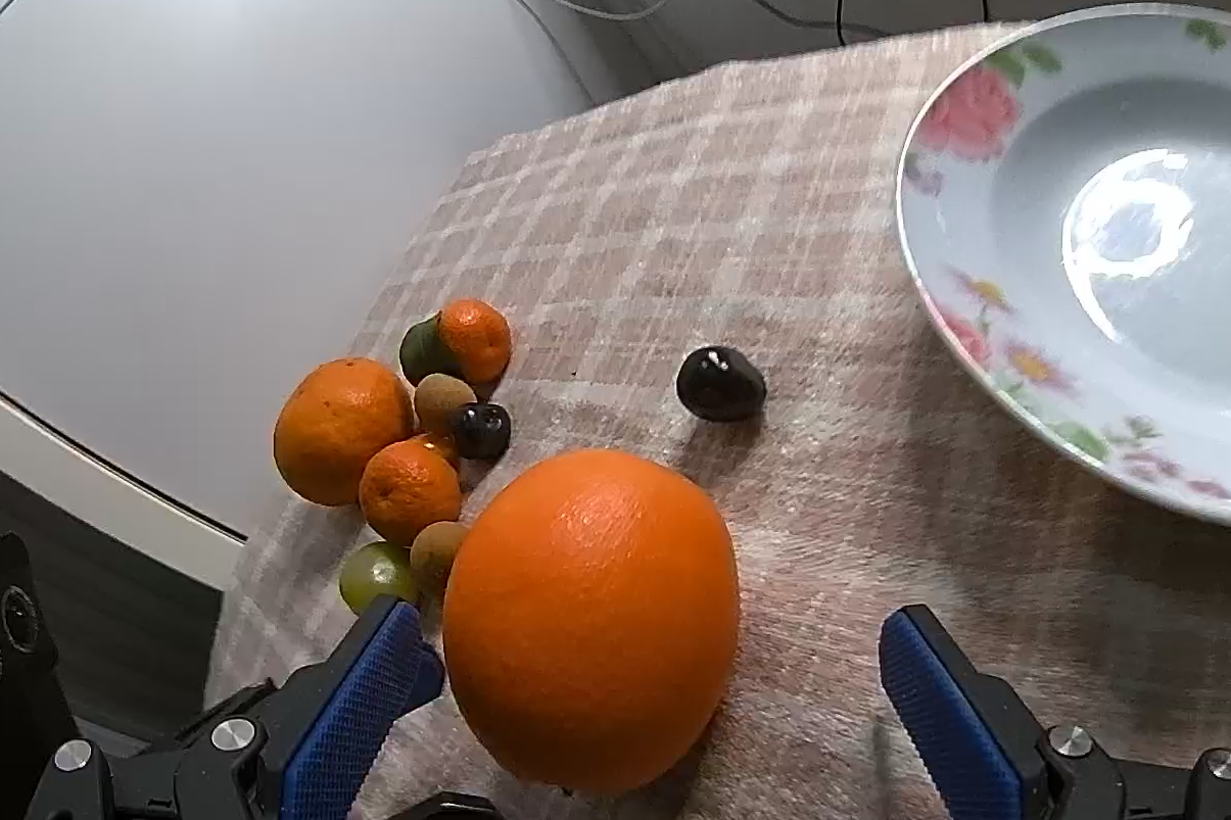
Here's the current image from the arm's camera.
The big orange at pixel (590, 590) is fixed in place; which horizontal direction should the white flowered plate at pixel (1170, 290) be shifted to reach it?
left
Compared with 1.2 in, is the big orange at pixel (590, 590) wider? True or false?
true
